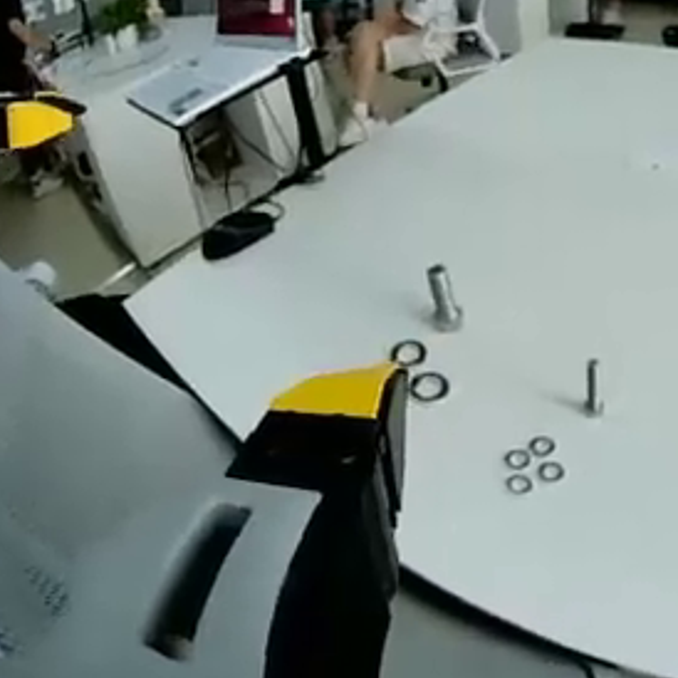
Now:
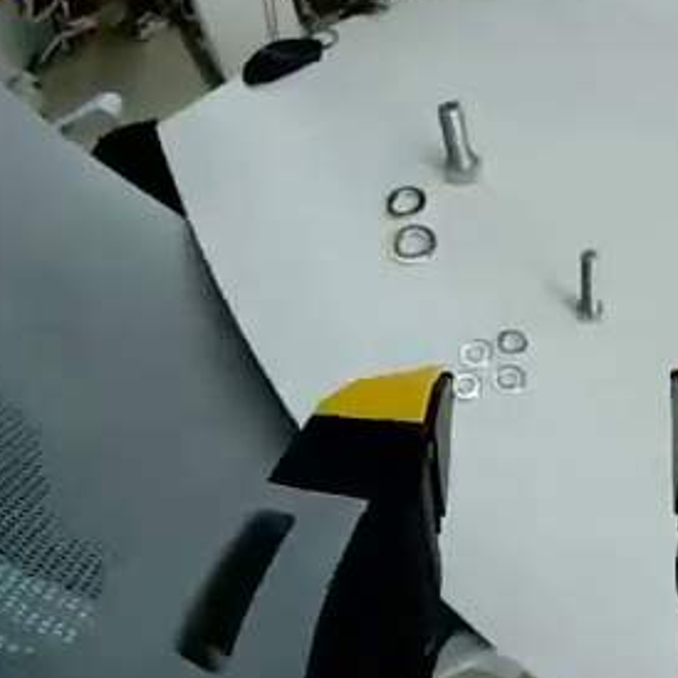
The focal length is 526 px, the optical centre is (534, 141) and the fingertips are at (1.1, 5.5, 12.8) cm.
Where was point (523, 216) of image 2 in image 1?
[516, 345]
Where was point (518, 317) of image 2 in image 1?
[540, 426]
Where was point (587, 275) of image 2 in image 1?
[592, 380]
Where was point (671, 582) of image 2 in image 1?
out of view
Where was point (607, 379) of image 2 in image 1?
[625, 458]
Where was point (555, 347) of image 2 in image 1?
[576, 443]
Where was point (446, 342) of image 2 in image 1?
[491, 458]
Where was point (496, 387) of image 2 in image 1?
[541, 482]
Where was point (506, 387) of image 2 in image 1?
[549, 480]
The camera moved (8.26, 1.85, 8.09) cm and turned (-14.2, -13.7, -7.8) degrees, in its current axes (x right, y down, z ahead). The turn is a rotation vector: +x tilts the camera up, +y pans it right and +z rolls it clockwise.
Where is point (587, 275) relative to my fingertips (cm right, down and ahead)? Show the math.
Same point in image 1: (592, 380)
Lens distortion: large, but it has little effect on this depth
Corrected for the turn = (592, 380) rotated by (14.2, 13.7, 7.8) degrees = (691, 257)
Parallax in x = 691 - 587 = 104 px
Pixels from centre = 691 - 534 = 157 px
Depth = (focal length · move right - pixels from centre · move ahead) / parallax = (526 · 8.26 - 157 · 8.09) / 104 = (4344.76 - 1270.13) / 104 = 3074.63 / 104 = 29.6 cm
Right of the camera ≈ 3.0 cm
Down from the camera ≈ 7.7 cm
From the fingertips = (right, down, depth) - fingertips = (3.0, 7.7, 29.6) - (1.1, 5.5, 12.8) = (1.9, 2.2, 16.8) cm
Is that point where the fingertips would close? no
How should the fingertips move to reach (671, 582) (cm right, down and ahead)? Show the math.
Same point in image 1: out of view, so can't triangulate
Estimated depth ≈ 18.1 cm
Right of the camera ≈ 6.6 cm
Down from the camera ≈ 21.4 cm
From the fingertips = (right, down, depth) - fingertips = (6.6, 21.4, 18.1) - (1.1, 5.5, 12.8) = (5.5, 15.9, 5.3) cm
Is that point where the fingertips would close? no
